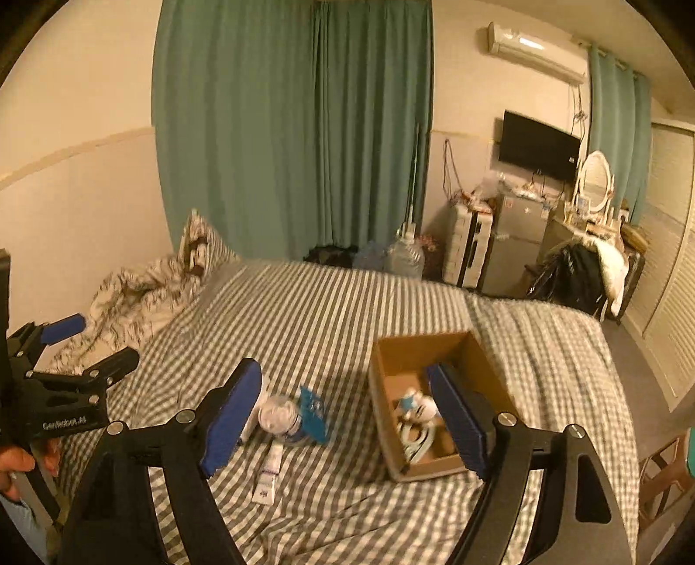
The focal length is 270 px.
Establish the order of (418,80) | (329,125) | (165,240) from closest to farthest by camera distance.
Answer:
(165,240)
(418,80)
(329,125)

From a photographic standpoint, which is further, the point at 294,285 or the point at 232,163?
the point at 232,163

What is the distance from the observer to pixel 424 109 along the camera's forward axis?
5.670 feet

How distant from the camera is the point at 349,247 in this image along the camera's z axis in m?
2.411

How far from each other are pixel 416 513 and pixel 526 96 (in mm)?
2438

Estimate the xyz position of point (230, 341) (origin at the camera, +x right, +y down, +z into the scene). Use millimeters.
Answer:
(-253, 126, 532)

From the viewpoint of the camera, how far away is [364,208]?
2244 millimetres

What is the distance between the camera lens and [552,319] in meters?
0.572

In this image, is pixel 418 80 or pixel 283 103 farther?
pixel 418 80

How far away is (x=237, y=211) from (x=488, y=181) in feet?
5.917

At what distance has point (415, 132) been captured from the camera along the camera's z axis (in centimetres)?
188.0

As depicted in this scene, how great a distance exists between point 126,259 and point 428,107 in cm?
211.6

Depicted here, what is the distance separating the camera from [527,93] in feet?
4.396

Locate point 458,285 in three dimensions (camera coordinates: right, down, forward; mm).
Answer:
(818, 19, 1879)

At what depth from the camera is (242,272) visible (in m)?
0.773

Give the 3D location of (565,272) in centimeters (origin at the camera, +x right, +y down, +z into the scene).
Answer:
(106.2, -5.9, 99.9)

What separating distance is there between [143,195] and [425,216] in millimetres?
1989

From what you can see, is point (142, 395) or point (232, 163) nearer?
point (142, 395)

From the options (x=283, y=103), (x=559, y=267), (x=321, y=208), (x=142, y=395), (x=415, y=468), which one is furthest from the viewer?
(x=321, y=208)

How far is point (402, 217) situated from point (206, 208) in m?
1.625

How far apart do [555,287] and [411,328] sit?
3.335 ft

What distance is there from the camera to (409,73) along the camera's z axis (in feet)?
5.212

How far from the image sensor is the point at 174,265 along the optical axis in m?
0.653
